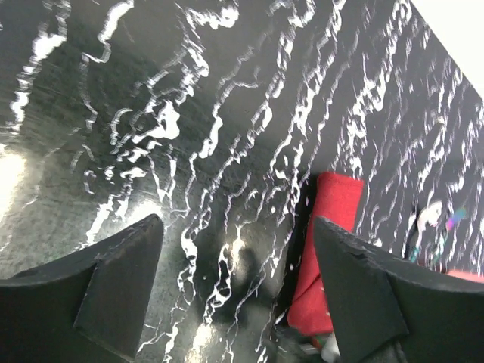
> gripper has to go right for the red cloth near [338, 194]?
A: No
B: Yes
B
